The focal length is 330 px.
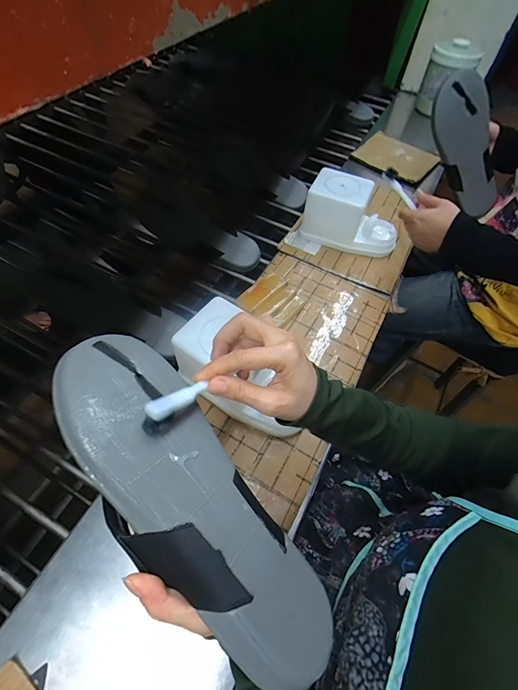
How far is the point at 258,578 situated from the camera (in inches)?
8.43

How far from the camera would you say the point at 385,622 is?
21.0 centimetres

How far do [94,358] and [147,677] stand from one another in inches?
13.03

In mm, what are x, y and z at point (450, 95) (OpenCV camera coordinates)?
(400, -521, 687)

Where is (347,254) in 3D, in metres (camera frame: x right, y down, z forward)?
(0.184, -0.187, 0.681)

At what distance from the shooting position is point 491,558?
195 millimetres

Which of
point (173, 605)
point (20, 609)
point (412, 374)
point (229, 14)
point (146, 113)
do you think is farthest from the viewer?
point (412, 374)

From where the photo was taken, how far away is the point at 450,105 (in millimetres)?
683

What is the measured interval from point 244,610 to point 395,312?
752mm

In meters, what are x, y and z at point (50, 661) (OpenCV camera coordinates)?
(-0.207, 0.314, 0.326)

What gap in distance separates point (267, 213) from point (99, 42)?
737 millimetres

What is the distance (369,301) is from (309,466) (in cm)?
32.3

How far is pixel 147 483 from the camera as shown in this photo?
0.213 meters

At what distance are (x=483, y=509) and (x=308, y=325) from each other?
37.4 centimetres

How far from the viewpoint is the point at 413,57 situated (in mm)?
1142

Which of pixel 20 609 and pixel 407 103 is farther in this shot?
pixel 407 103

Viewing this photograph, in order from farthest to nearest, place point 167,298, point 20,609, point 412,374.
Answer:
point 412,374 → point 167,298 → point 20,609

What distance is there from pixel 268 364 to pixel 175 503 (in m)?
0.118

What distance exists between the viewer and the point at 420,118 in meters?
1.132

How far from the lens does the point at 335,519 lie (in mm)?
467

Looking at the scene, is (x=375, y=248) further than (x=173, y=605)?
Yes

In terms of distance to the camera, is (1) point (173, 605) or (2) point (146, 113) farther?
(2) point (146, 113)

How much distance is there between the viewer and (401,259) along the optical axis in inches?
27.10
